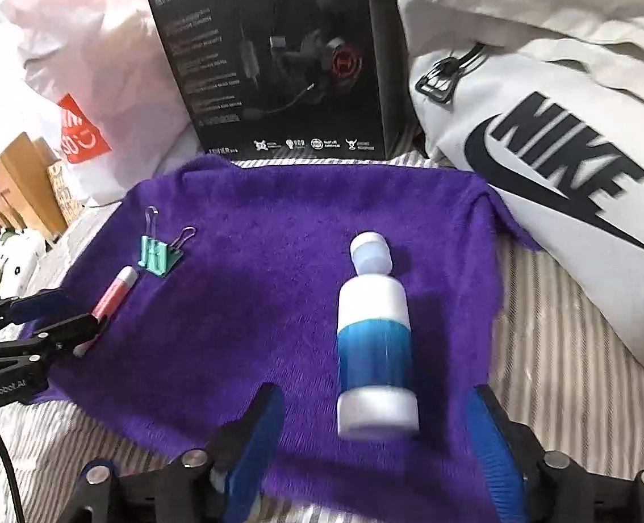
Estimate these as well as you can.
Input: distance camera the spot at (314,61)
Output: About 25.8 cm from the camera.
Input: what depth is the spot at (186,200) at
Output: About 30.7 cm.
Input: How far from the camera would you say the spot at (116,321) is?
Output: It's about 24.8 cm away.
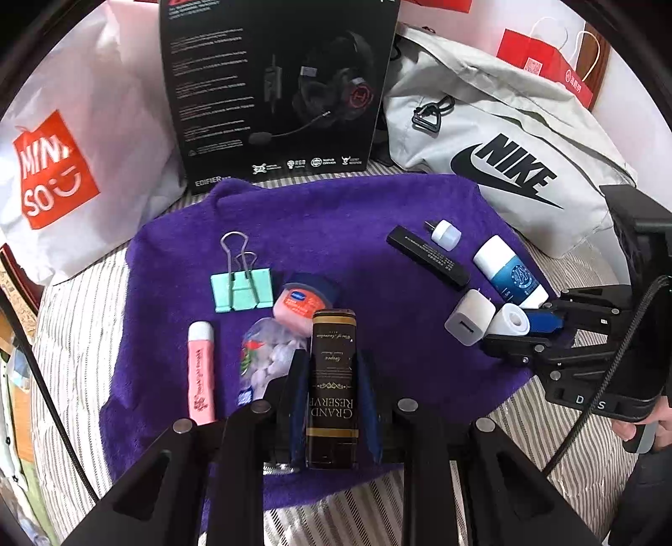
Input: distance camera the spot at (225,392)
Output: About 14.2 cm from the camera.
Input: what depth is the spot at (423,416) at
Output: About 7.1 cm.
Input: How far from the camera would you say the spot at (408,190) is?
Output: It's about 23.5 cm away.
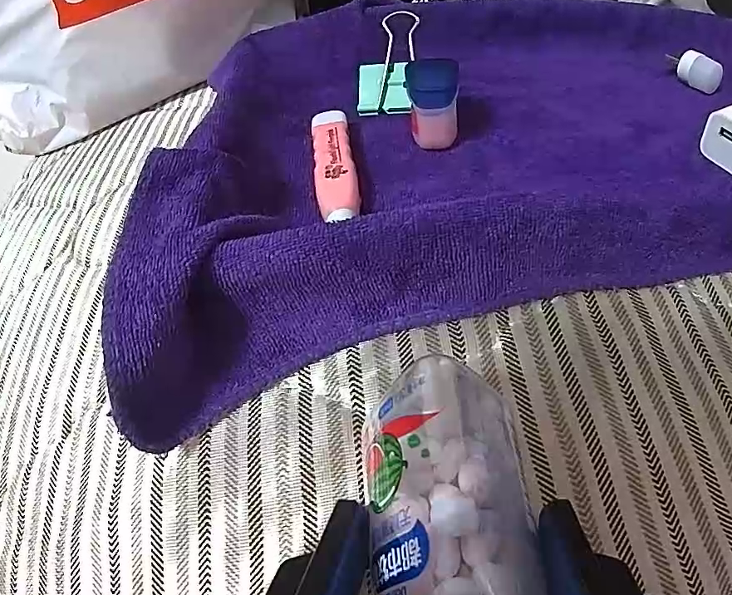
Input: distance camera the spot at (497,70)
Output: About 26.5 cm from the camera.
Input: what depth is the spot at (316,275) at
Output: About 14.1 cm.
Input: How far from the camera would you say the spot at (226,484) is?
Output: It's about 13.5 cm away.
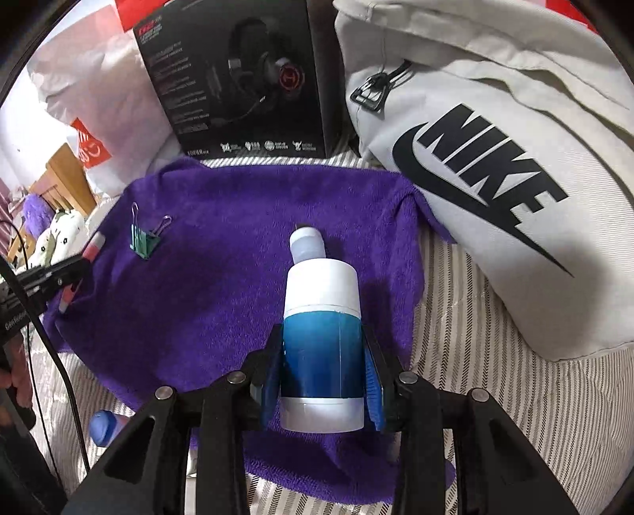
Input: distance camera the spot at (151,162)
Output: About 26.3 cm from the camera.
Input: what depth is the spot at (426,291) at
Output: About 16.0 cm.
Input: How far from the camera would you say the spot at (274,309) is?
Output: It's about 15.9 cm away.
